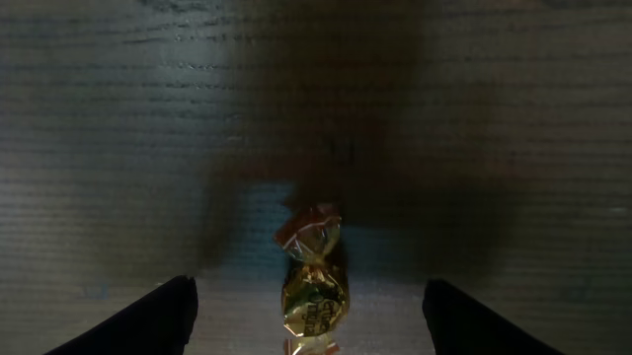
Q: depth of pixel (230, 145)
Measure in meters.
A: 0.089 m.
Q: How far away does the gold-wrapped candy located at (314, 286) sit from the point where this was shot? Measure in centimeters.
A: 8.9 cm.
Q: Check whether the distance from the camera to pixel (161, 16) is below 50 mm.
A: No.
